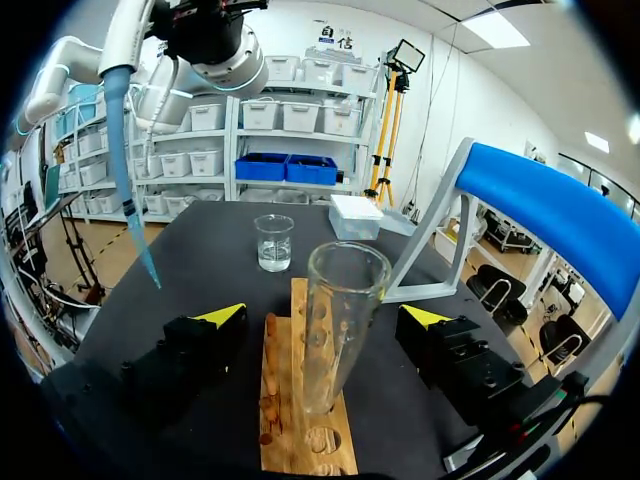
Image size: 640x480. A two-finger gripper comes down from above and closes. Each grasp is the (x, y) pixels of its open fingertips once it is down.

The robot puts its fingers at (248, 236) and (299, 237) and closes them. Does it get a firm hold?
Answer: Yes

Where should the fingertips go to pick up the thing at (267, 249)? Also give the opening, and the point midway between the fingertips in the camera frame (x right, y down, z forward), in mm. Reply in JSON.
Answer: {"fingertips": [[249, 237], [298, 237]], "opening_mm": 86, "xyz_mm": [-86, 7, 353]}

